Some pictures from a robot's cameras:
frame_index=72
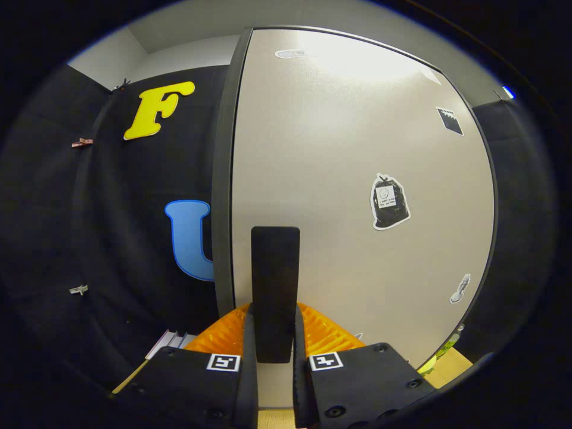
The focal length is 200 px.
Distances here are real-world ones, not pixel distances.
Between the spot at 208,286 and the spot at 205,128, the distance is 62 cm.
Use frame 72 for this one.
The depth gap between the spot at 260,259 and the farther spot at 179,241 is 45 cm.
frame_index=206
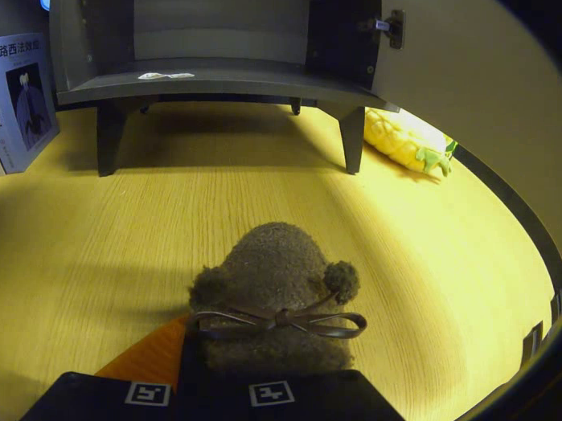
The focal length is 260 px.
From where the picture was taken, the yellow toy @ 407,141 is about 38 cm away.
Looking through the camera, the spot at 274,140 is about 40 cm away.
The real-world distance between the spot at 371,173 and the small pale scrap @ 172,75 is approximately 30 cm.
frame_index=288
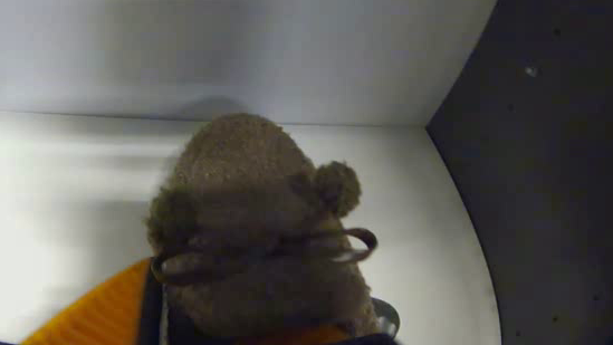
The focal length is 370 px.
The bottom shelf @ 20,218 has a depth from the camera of 14 cm.
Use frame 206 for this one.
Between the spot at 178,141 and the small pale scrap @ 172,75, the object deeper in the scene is the spot at 178,141.
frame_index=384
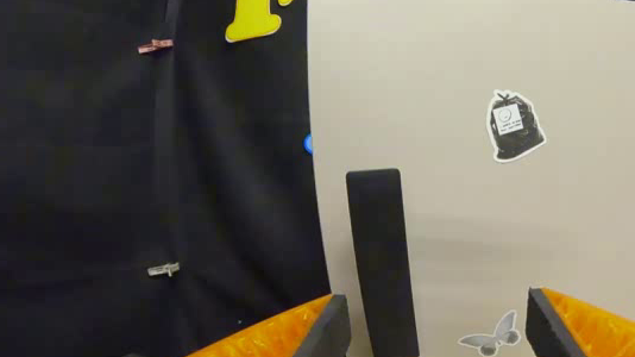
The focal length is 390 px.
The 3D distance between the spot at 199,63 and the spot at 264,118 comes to 28 cm.
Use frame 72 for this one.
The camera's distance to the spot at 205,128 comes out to 57 cm.
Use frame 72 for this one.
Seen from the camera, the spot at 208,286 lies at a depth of 59 cm.
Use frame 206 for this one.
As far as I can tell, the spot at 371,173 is 37 cm from the camera.
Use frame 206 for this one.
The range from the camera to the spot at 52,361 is 9 cm.
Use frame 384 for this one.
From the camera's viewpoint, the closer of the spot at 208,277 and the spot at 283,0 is the spot at 283,0.
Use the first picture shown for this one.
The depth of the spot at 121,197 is 53 cm.
